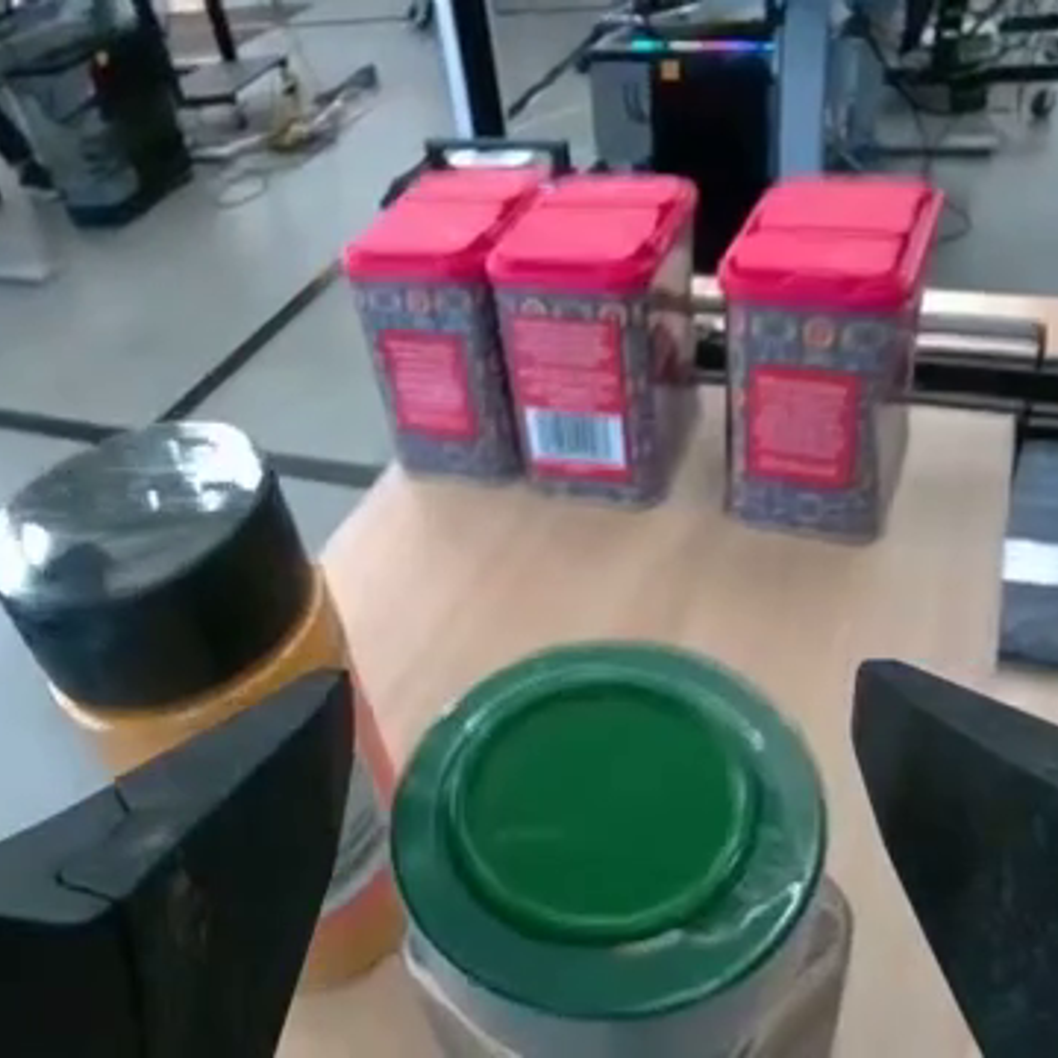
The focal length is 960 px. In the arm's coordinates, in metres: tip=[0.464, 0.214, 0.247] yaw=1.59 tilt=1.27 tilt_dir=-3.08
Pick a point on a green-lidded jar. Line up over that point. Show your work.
Green-lidded jar: at (601, 809)
Where the gripper would land: (608, 702)
Gap right in the picture ≈ -0.002 m
Gap up in the picture ≈ -0.017 m
Picture right, in the arm's axes = (cos(yaw), sin(yaw)) = (cos(1.59), sin(1.59)) = (-0.019, 1.000)
Picture up, in the arm's axes = (-sin(yaw), cos(yaw)) = (-1.000, -0.019)
Move = gap right × picture right + gap up × picture up = -0.002 × (-0.019, 1.000) + (-0.017) × (-1.000, -0.019) = (0.017, -0.002) m
New position = tip + move = (0.464, 0.214) + (0.017, -0.002) = (0.481, 0.212) m
Distance to move = √(0.017² + (-0.002)²) = 0.017 m
Lined up before the move (within 0.02 m)? 0.017 < 0.02, so yes
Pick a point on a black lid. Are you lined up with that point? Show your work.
Black lid: at (163, 636)
Where the gripper would land: (608, 702)
Gap right in the picture ≈ -0.063 m
Gap up in the picture ≈ 0.024 m
Picture right, in the arm's axes = (cos(yaw), sin(yaw)) = (cos(1.59), sin(1.59)) = (-0.019, 1.000)
Picture up, in the arm's axes = (-sin(yaw), cos(yaw)) = (-1.000, -0.019)
Move = gap right × picture right + gap up × picture up = -0.063 × (-0.019, 1.000) + 0.024 × (-1.000, -0.019) = (-0.023, -0.063) m
New position = tip + move = (0.464, 0.214) + (-0.023, -0.063) = (0.441, 0.151) m
Distance to move = √((-0.023)² + (-0.063)²) = 0.067 m
Lined up (within 0.02 m)? 0.067 ≥ 0.02, so no
